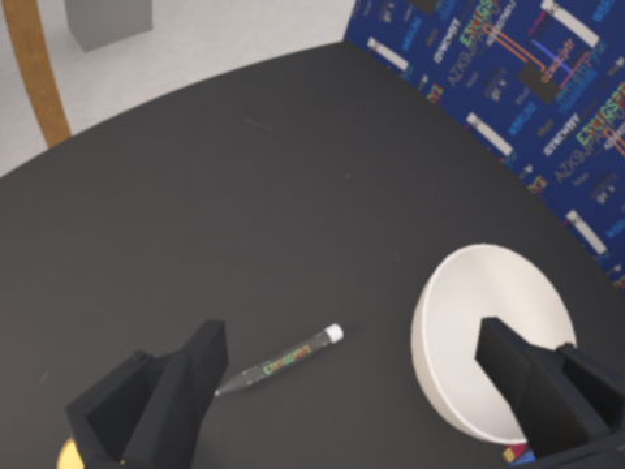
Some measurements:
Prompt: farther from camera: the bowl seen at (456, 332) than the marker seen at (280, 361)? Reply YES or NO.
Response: YES

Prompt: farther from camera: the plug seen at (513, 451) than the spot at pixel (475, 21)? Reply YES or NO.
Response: NO

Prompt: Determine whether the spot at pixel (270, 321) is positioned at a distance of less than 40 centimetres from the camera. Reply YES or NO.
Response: YES

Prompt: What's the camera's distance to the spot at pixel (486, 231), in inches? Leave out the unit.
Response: 17.1

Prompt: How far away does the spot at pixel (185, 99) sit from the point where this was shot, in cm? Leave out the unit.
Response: 43.7

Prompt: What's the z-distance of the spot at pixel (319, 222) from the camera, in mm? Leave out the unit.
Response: 380

